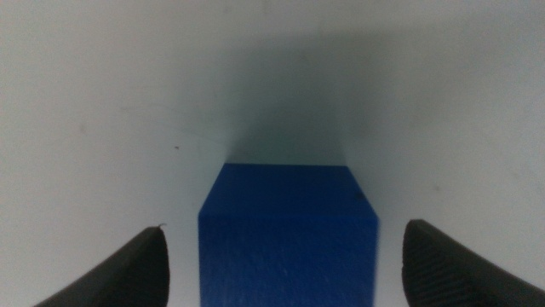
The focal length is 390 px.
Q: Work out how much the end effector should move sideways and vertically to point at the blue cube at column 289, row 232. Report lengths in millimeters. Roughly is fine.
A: 1 to the right and 12 up
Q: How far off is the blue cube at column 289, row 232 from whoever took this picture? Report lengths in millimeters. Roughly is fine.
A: 108
